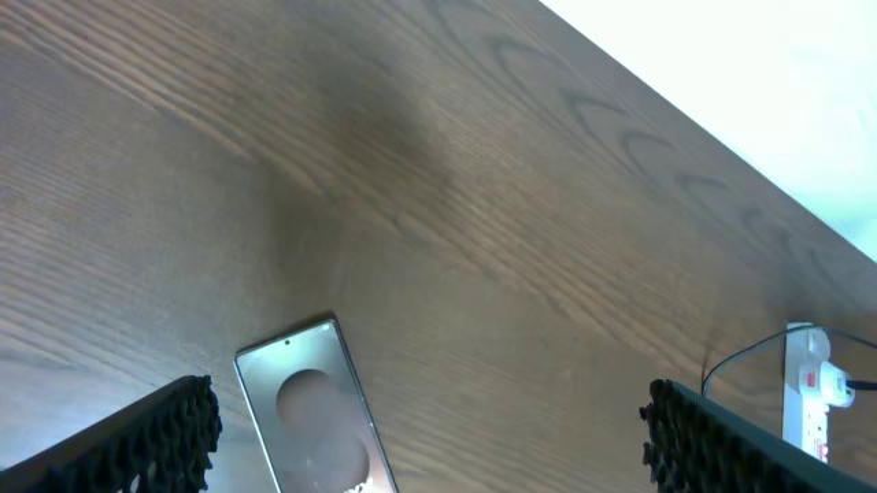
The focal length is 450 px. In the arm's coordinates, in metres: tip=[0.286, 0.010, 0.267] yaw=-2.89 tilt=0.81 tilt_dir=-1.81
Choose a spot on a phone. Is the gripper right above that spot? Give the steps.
Phone: pixel (296, 374)
Spot straight below the gripper: (278, 368)
Offset right in the picture ≈ 0.015 m
Offset up in the picture ≈ -0.004 m
Picture right, in the arm's axes = (cos(yaw), sin(yaw)) = (cos(-2.89), sin(-2.89)) = (-0.969, -0.249)
Picture up, in the arm's axes = (-sin(yaw), cos(yaw)) = (0.249, -0.969)
Move = offset right * picture right + offset up * picture up = 0.015 * (-0.969, -0.249) + (-0.004) * (0.249, -0.969) = (-0.016, 0.000) m
Target = tip + move = (0.286, 0.010) + (-0.016, 0.000) = (0.270, 0.010) m
Distance to move = sqrt((-0.016)^2 + 0.000^2) = 0.016 m
Lined up (within 0.02 m)? 0.016 < 0.02, so yes
